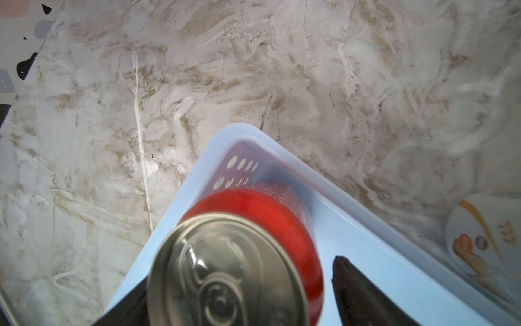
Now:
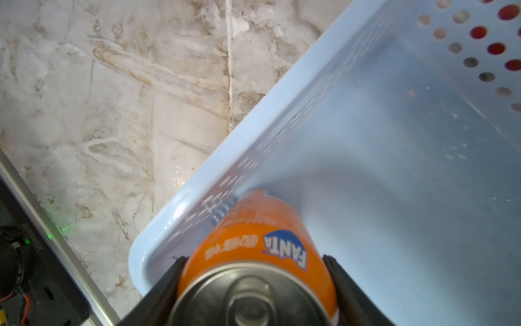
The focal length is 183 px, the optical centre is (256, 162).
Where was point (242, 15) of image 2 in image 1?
[153, 158]
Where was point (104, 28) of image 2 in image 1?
[59, 180]
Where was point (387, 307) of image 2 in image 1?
out of view
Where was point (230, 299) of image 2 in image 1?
moved
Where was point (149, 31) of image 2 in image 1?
[89, 179]
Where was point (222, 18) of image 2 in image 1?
[138, 162]
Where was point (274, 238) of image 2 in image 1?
moved
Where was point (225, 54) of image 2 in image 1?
[144, 192]
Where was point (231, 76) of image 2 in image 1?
[150, 211]
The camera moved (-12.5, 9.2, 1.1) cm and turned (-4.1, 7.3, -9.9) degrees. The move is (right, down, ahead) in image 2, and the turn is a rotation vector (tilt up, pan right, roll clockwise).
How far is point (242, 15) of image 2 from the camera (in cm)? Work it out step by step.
In image 1: (153, 158)
Lens distortion: small, but non-square pixels can throw off triangulation
Depth ≈ 17.7 cm
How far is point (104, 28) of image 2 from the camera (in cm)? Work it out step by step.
In image 1: (59, 180)
Lens distortion: small, but non-square pixels can throw off triangulation
Depth ≈ 19.5 cm
